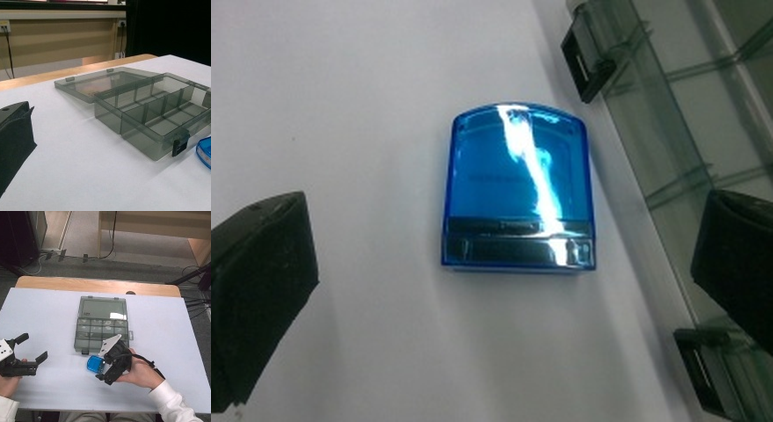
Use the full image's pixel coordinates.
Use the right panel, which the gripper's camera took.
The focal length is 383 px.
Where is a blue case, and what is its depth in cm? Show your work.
Location: (517, 189)
Edge pixels: (519, 102), (519, 271)
Size in the image = 271 - 102 = 169 px
Actual size ≈ 5.9 cm
Depth = focal length · actual size / size in the image = 383 · 5.9 / 169 = 13.4 cm
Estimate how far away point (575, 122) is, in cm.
13.5
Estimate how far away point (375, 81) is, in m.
0.157
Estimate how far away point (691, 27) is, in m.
0.165
